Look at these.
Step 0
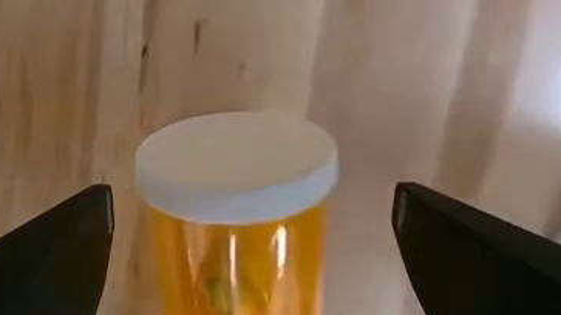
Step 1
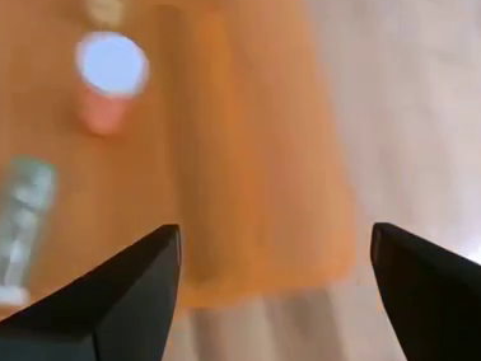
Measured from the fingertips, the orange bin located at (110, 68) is 9.1 centimetres away.
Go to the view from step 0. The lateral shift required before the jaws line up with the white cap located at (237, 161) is 0.5 centimetres to the left.
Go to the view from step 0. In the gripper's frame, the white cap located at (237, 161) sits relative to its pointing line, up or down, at 0.9 centimetres up.
